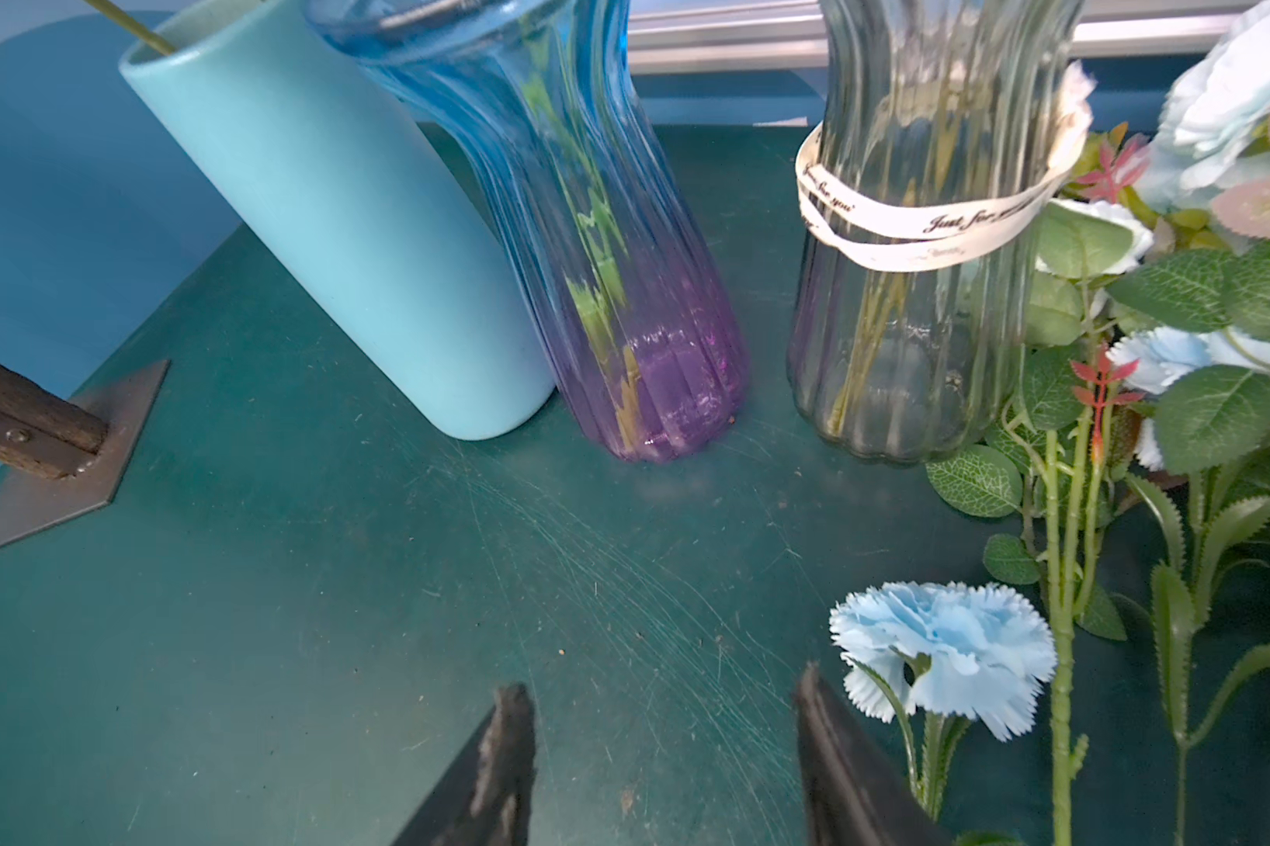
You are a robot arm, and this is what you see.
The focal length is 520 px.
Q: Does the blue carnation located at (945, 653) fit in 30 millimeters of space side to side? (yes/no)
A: No
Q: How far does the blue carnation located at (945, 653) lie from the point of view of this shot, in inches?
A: Measured from the camera, the blue carnation located at (945, 653) is 7.0 inches away.
